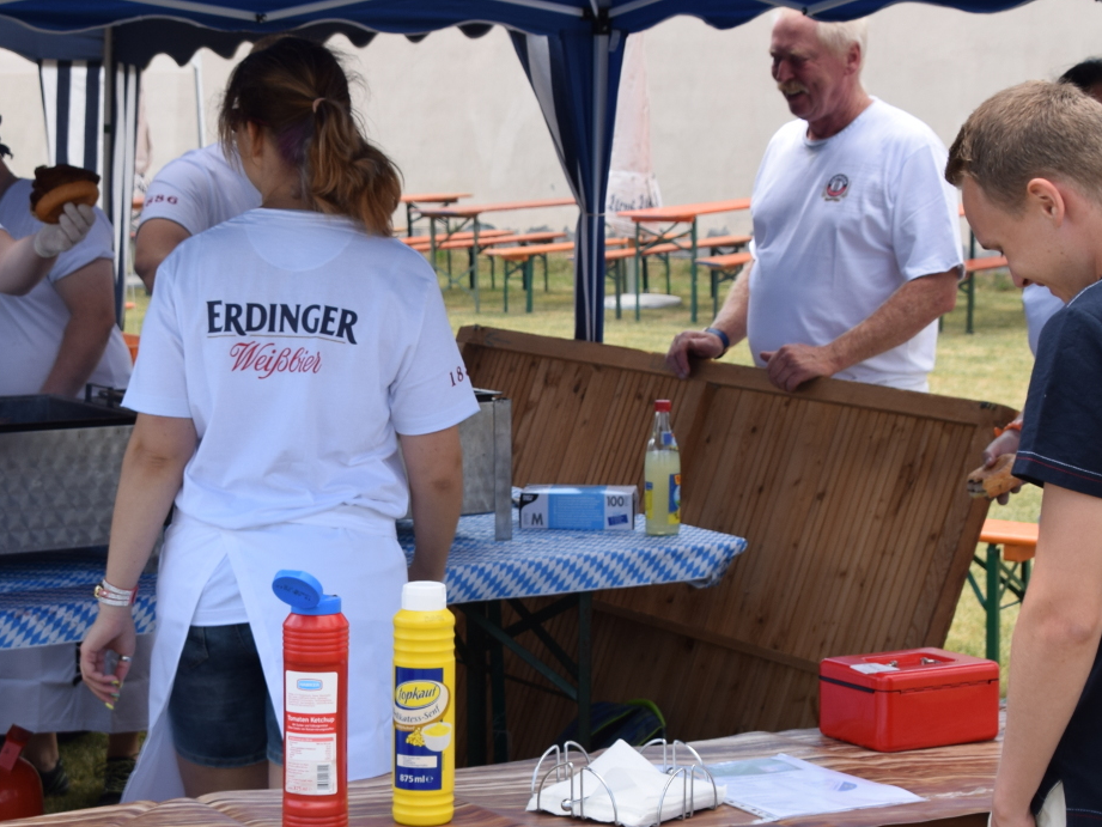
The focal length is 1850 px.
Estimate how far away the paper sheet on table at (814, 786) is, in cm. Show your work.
Endpoints: (709, 763), (920, 798)
True span ~ 31.3 cm
Apparent span = sqrt((920 - 709)**2 + (798 - 763)**2) = 214 px
Distance = focal length * true span / apparent span = 1850 * 31.3 / 214 = 270.6 cm
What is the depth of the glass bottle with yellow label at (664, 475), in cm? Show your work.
Endpoints: (662, 399), (661, 535)
True span ~ 29.5 cm
Apparent span = sqrt((662 - 661)**2 + (535 - 399)**2) = 136 px
Distance = focal length * true span / apparent span = 1850 * 29.5 / 136 = 401.3 cm
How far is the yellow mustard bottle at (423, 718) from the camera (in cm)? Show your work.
Endpoints: (424, 580), (423, 825)
True span ~ 32.3 cm
Apparent span = sqrt((424 - 423)**2 + (825 - 580)**2) = 245 px
Distance = focal length * true span / apparent span = 1850 * 32.3 / 245 = 243.9 cm
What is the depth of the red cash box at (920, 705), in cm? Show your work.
Endpoints: (819, 699), (999, 699)
True span ~ 29.1 cm
Apparent span = 999 - 819 = 180 px
Distance = focal length * true span / apparent span = 1850 * 29.1 / 180 = 299.1 cm
